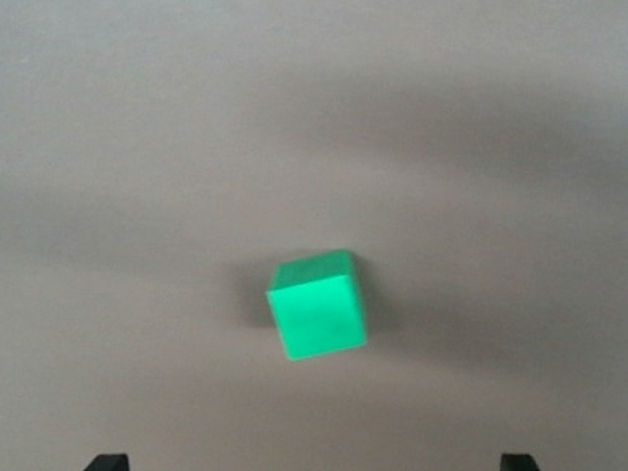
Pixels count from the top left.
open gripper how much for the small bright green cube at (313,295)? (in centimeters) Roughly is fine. 4 cm
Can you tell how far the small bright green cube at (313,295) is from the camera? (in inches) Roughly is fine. 10 in
